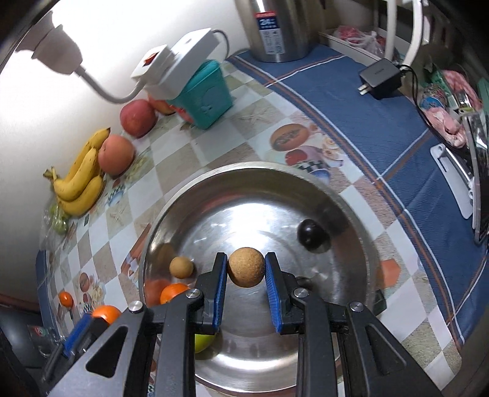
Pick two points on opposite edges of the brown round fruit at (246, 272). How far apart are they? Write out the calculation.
True size: about 2.8 cm
Opposite edges: (246, 247), (246, 287)
Apparent size = 287 - 247 = 40 px
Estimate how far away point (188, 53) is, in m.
0.15
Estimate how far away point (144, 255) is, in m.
0.18
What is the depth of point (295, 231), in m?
0.18
